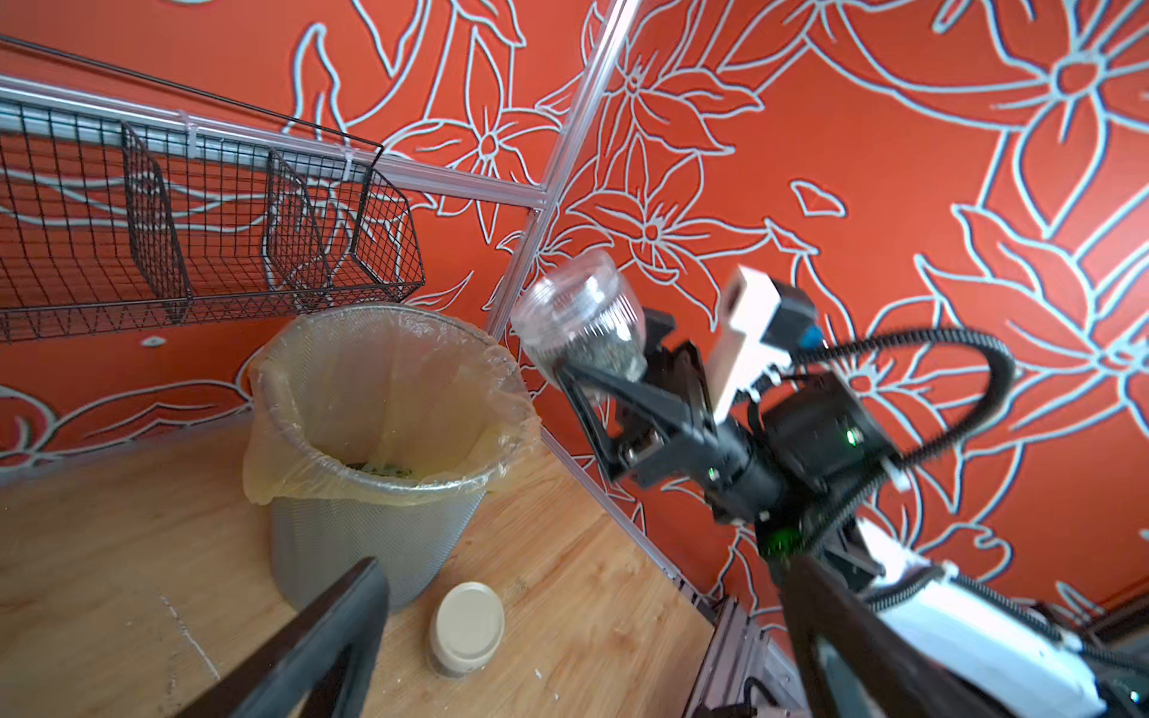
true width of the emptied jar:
7.4 centimetres.
